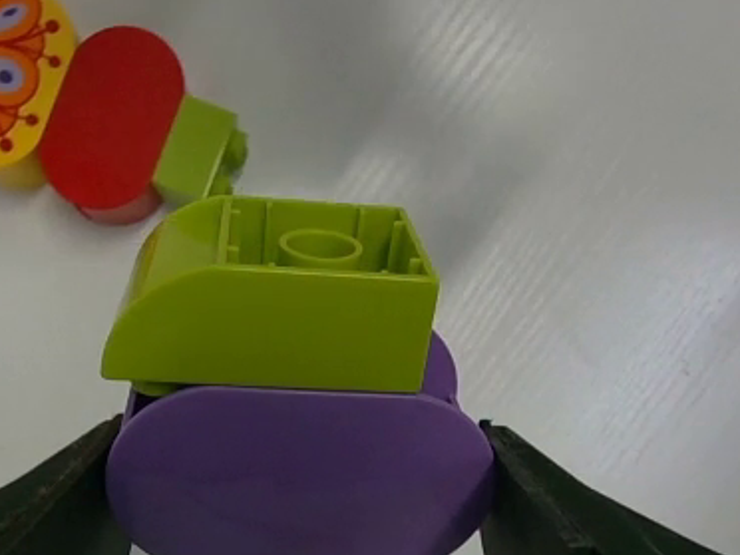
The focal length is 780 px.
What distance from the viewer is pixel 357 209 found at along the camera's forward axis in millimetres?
133

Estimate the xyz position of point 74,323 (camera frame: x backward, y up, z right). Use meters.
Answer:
(-0.279, -0.017, -0.107)

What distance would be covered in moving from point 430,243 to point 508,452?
0.589ft

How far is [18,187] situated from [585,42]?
0.730ft

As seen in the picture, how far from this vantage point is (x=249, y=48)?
0.983 ft

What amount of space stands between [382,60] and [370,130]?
2.7cm

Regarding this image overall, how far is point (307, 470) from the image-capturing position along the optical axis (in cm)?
11.9

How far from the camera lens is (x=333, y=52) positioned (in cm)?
30.3

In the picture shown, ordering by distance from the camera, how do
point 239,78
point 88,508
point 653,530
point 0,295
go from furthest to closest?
point 239,78
point 0,295
point 88,508
point 653,530

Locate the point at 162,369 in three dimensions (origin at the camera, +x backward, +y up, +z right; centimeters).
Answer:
(-11.0, -1.3, -3.0)

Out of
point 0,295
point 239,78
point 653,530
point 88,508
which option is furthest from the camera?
point 239,78

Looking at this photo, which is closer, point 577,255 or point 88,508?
point 88,508

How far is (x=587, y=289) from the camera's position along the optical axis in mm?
305

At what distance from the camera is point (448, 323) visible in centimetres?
29.6

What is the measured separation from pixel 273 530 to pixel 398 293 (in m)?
0.045

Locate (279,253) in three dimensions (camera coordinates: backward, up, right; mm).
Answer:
(-120, 3, -14)

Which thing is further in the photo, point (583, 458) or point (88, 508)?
point (583, 458)

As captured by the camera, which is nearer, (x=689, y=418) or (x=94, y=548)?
(x=94, y=548)

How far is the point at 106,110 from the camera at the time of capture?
10.24 inches

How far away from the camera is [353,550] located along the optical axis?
0.416 feet

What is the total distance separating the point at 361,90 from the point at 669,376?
16.2cm

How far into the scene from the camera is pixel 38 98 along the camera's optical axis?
257mm
